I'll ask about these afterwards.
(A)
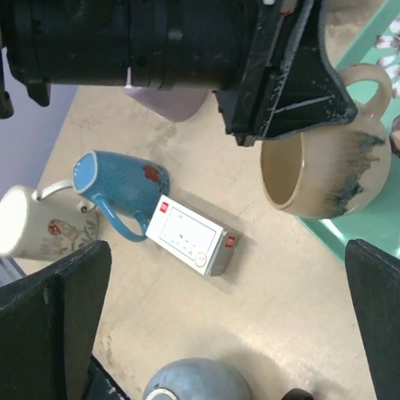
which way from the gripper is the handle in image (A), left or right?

right

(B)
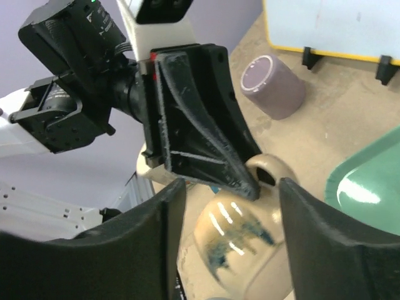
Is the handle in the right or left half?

right

